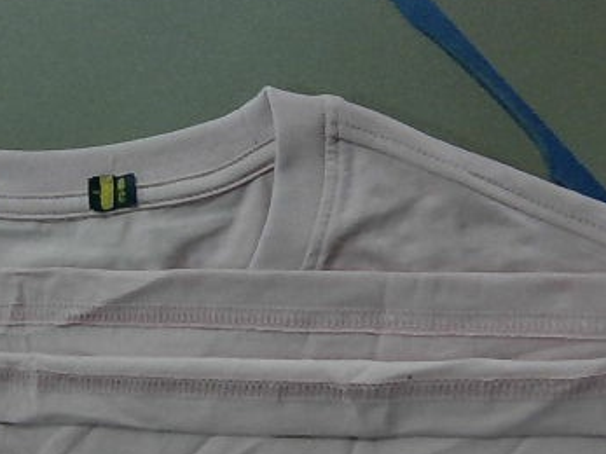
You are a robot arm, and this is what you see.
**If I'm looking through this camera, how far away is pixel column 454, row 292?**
26.6 cm.

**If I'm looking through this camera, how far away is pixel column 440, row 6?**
27.0 cm.

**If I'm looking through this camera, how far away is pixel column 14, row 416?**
28.1 cm.

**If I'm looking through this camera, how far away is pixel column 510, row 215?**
26.6 cm.

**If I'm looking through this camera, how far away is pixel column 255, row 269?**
27.4 cm.

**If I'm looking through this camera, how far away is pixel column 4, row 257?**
28.4 cm.

